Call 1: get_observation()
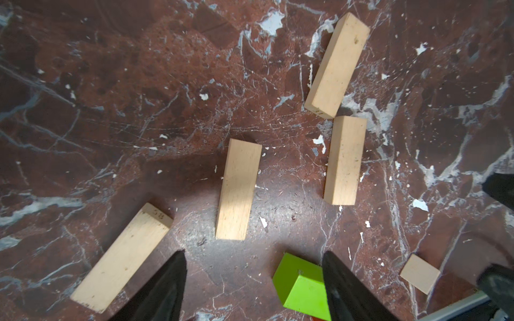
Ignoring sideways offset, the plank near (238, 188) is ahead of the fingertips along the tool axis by 6 centimetres.
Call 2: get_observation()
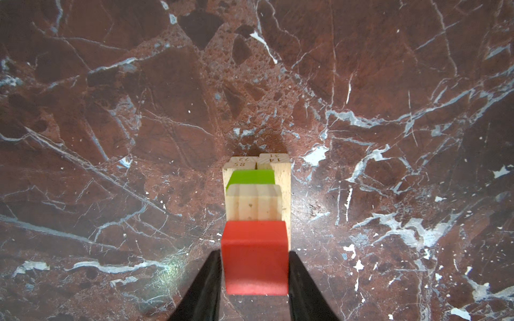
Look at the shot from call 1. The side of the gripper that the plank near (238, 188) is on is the left.
